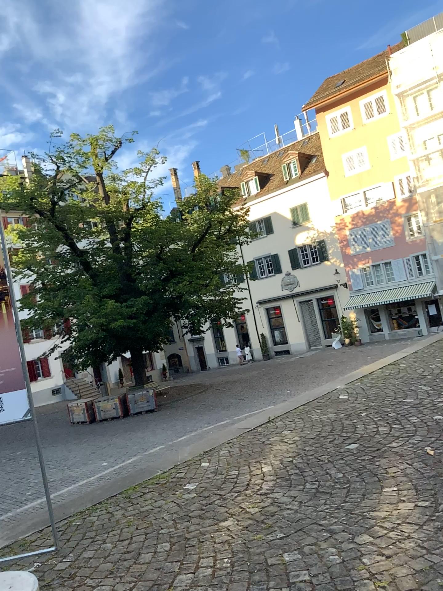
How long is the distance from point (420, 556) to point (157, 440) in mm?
3065

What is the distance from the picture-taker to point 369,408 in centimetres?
493

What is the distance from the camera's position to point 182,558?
2695 millimetres

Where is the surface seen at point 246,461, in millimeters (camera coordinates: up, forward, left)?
(-1442, 4129, -221)

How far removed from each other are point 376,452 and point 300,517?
1104 mm

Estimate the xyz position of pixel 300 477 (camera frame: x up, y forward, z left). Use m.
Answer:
(-1.36, 3.56, -0.57)

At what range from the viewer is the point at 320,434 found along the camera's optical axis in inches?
176

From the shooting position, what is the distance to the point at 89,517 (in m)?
3.50

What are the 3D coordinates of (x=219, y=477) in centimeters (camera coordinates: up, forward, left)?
(-148, 388, 1)

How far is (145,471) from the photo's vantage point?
427cm

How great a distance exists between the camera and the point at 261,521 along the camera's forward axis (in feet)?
9.76

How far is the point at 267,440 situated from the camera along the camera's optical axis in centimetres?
457

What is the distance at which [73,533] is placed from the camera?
331 centimetres

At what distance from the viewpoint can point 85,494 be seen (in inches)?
145
